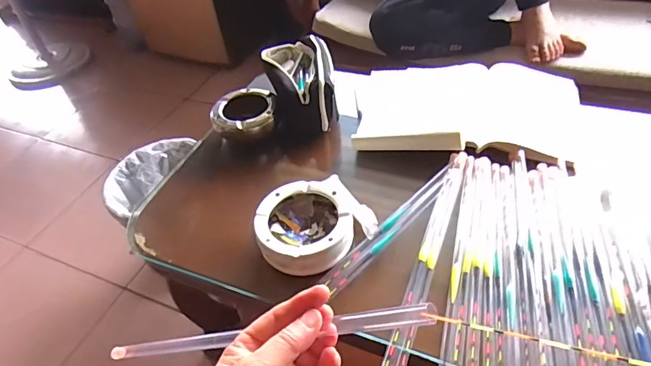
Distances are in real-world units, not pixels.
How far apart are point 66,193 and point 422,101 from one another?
132.9 cm

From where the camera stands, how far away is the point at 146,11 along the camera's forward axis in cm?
192.8

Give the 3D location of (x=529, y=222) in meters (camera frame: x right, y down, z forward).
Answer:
(0.300, 0.059, 0.643)

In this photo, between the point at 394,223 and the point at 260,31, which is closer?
the point at 394,223

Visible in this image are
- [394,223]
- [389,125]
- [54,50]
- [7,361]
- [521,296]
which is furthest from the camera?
[54,50]

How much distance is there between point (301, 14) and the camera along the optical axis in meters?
1.320

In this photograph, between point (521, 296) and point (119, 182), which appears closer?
point (521, 296)

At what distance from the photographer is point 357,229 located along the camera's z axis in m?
0.654

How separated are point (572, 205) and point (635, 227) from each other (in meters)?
0.084

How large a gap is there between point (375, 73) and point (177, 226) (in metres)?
0.534

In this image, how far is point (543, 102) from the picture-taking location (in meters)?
0.854

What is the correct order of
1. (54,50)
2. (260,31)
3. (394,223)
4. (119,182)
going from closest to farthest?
(394,223), (119,182), (260,31), (54,50)

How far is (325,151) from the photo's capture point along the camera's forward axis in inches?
34.36

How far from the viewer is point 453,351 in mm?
528

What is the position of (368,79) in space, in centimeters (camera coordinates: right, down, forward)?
(9.4, -22.7, 96.4)

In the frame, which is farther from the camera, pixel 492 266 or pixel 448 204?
pixel 448 204

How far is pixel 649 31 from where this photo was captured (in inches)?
46.67

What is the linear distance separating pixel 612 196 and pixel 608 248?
0.114m

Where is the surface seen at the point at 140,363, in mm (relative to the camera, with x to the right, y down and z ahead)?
(-469, 457, 1111)

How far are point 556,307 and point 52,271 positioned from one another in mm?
1402

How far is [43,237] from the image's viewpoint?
4.590 feet

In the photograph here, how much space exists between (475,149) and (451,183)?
8.7 cm

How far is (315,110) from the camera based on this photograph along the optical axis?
82.6cm
